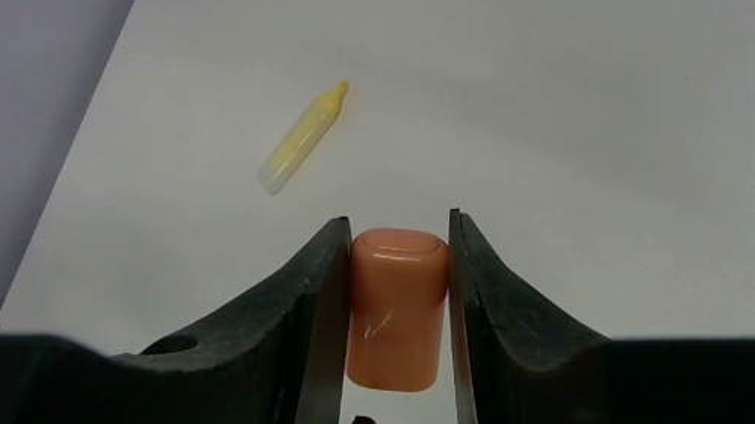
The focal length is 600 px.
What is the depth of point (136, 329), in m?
0.504
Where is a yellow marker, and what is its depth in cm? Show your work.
Position in the image: (323, 109)
Edge pixels: (264, 186), (347, 80)
Size in pixels = sqrt((347 - 264)^2 + (186 - 80)^2) = 135 px
True size ≈ 10.6 cm
Distance = focal length * true size / size in pixels = 600 * 10.6 / 135 = 47.1 cm
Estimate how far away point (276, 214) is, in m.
0.459
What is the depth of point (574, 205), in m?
0.348
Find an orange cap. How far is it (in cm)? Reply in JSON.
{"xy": [400, 265], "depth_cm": 13.7}
